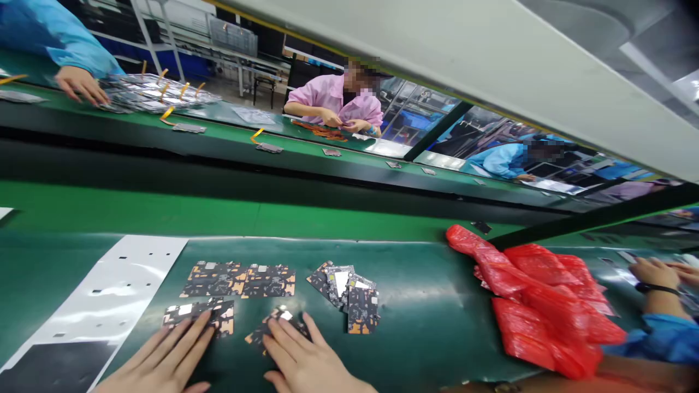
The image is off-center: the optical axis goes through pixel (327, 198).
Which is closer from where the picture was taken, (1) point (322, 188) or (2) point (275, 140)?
(1) point (322, 188)

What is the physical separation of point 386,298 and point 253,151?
0.733 m

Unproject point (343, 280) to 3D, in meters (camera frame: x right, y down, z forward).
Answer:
(0.035, 0.240, 0.382)

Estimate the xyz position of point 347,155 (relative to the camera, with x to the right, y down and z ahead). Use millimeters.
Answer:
(102, -285, 880)

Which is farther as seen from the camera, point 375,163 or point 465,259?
point 375,163

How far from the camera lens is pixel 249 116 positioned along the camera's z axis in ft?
2.758

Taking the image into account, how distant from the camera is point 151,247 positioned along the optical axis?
2.302ft

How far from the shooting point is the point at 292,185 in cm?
58.3

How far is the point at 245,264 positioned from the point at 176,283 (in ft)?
0.359

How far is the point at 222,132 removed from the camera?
2.251 feet

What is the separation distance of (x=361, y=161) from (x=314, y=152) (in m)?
0.249

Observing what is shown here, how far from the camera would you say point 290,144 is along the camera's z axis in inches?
30.37

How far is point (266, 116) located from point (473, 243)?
1171 mm

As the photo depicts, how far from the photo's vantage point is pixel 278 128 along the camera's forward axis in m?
0.856

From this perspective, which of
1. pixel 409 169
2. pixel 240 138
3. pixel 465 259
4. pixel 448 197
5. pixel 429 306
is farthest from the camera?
pixel 409 169

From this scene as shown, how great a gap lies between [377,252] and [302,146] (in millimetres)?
655

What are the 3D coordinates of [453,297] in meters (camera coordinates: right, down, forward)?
(0.327, 0.344, 0.449)

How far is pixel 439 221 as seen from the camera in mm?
677

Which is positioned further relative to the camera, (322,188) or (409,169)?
(409,169)

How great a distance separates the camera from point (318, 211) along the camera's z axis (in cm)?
52.8

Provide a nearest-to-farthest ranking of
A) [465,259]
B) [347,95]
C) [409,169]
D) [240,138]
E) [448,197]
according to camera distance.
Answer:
[465,259] < [240,138] < [448,197] < [409,169] < [347,95]

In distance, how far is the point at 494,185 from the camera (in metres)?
1.295

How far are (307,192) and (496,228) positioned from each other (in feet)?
2.877
